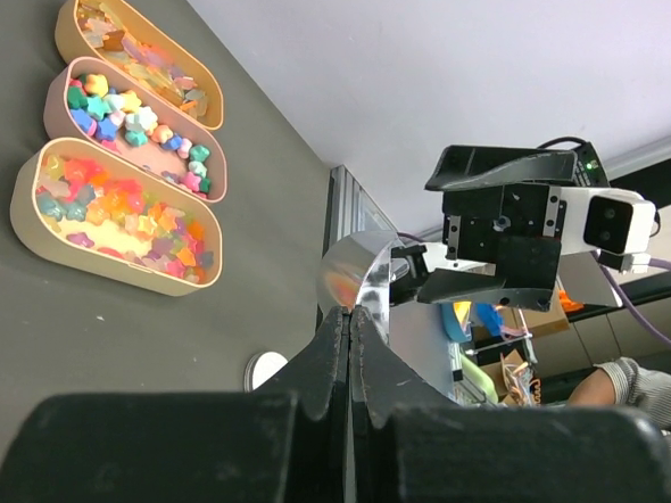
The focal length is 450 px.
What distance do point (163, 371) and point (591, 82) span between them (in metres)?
0.842

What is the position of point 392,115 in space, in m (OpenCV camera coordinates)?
(0.113, -0.266, 0.872)

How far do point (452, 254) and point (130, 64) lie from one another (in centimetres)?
41.1

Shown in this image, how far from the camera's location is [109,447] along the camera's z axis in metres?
0.032

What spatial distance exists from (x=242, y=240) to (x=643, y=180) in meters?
0.902

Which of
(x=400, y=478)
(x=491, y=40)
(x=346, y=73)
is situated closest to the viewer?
(x=400, y=478)

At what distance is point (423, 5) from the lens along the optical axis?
711mm

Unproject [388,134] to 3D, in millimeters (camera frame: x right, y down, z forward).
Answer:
(108, -238, 909)

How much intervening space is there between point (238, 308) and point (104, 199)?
19.8cm

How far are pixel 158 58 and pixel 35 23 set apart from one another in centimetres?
12.6

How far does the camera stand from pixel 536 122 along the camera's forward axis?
86.5 cm

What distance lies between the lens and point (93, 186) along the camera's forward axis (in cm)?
40.7

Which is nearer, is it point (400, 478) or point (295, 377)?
point (400, 478)

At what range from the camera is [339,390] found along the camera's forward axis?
0.081 m

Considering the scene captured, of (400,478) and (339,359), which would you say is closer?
(400,478)

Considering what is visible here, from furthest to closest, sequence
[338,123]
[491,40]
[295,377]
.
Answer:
1. [338,123]
2. [491,40]
3. [295,377]

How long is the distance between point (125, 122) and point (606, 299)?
3.761 feet

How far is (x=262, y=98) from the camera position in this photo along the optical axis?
2.550ft

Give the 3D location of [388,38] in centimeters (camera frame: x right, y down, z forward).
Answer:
(9.0, -36.2, 75.5)

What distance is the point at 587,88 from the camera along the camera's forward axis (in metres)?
0.800

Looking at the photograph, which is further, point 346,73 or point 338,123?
point 338,123

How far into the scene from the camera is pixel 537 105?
2.741 ft

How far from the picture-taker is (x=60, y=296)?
366mm
